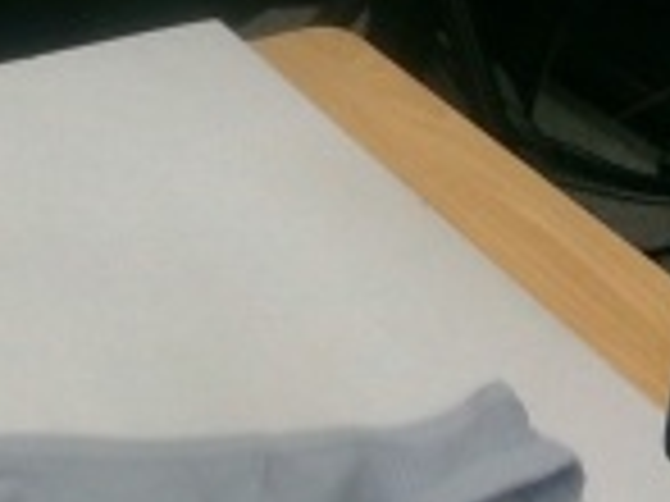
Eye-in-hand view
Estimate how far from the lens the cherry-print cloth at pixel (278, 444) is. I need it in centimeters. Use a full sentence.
I can't answer that: there isn't a cherry-print cloth in the photo.
What is the distance between the camera and the wooden strip at pixel (489, 203) in centimeters? Use a full sentence.
In this image, the depth of the wooden strip at pixel (489, 203) is roughly 54.5 centimeters.
